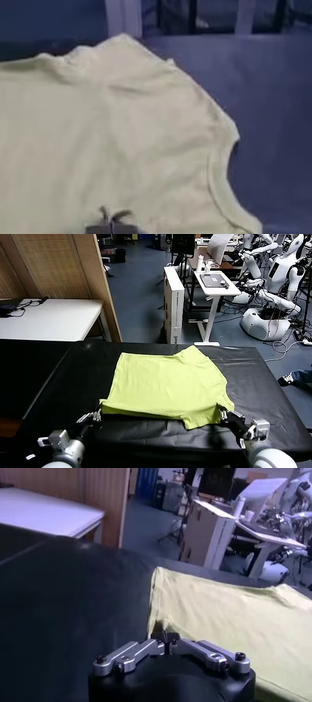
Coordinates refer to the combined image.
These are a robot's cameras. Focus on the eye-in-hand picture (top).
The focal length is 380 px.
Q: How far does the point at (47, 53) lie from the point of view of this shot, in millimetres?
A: 561 mm from the camera.
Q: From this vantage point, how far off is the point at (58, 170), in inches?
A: 14.9 in from the camera.
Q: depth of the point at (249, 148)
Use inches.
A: That's 16.4 in.
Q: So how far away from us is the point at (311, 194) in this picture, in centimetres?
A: Around 36.4 cm.
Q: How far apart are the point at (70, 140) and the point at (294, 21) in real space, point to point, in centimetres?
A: I'd say 271.3 cm.
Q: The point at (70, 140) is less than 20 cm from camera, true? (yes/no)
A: No.
